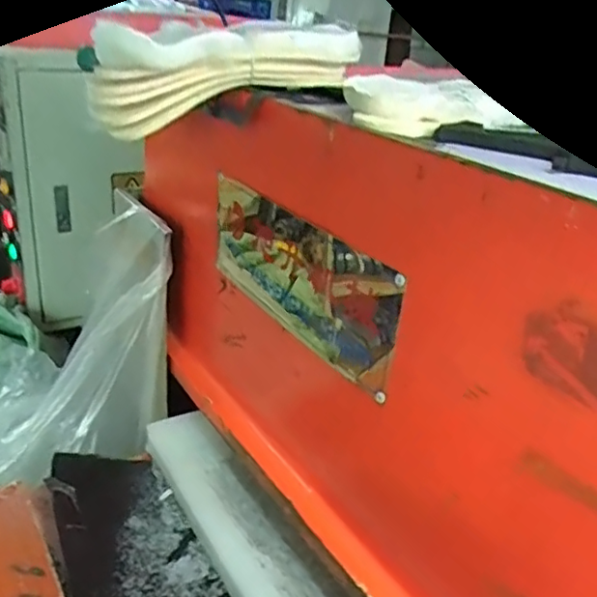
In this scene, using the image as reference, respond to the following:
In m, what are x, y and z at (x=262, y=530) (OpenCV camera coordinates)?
(-0.034, 0.219, 0.596)

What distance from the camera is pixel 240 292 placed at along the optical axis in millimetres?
631

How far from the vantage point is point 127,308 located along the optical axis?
688 millimetres

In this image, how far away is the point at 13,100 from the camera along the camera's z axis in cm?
99.5

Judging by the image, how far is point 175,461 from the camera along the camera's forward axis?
0.693 m

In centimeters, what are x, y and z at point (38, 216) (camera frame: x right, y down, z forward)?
(-44.7, -14.0, 108.8)

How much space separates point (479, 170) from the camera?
34.0 centimetres

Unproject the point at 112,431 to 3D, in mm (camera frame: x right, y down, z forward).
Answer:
(-214, 153, 730)

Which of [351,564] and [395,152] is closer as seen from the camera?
[395,152]

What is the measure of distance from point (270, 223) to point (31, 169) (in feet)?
2.226

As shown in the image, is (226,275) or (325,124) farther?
(226,275)

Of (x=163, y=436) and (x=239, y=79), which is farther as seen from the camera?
(x=163, y=436)

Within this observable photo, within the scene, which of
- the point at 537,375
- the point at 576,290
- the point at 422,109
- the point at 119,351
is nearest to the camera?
the point at 576,290

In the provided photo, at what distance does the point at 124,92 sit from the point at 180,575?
0.424 m

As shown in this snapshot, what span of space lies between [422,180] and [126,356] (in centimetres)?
44.0

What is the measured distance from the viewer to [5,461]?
671 millimetres

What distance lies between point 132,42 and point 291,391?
1.063 feet

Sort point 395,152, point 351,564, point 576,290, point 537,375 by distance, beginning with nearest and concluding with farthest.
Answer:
point 576,290 < point 537,375 < point 395,152 < point 351,564

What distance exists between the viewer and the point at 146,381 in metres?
0.738

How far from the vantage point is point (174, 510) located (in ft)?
2.154

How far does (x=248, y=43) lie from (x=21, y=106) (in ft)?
2.099

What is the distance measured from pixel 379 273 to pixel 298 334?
0.147 metres

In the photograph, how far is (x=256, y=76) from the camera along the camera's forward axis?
1.775 feet
